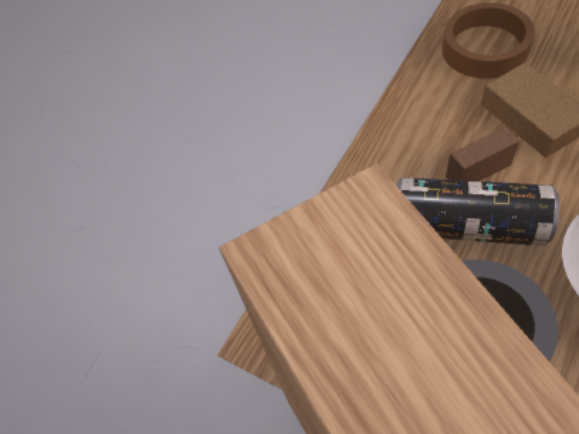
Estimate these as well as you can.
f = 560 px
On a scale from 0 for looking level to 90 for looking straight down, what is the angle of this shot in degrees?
55 deg.
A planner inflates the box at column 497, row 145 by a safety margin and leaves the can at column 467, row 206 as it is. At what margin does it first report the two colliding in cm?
1.3 centimetres.
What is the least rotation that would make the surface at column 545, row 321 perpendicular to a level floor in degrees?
90 deg.
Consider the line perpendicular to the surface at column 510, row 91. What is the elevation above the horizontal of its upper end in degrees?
90 deg.
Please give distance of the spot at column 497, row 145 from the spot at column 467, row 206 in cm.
8.6 centimetres.
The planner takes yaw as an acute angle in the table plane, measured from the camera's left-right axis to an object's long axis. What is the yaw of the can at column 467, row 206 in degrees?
9 deg.
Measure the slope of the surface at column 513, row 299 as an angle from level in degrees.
89 deg.
